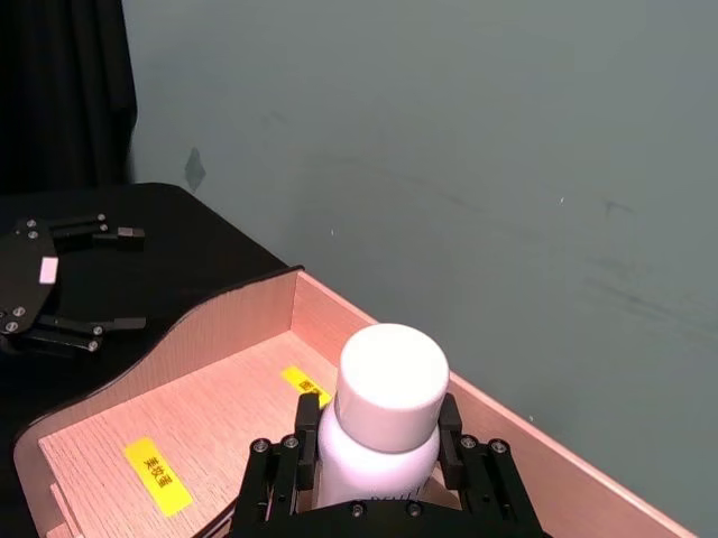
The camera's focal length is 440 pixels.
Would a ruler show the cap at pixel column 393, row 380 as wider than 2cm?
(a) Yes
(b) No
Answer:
(a) Yes
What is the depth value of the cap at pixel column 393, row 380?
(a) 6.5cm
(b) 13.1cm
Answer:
(b) 13.1cm
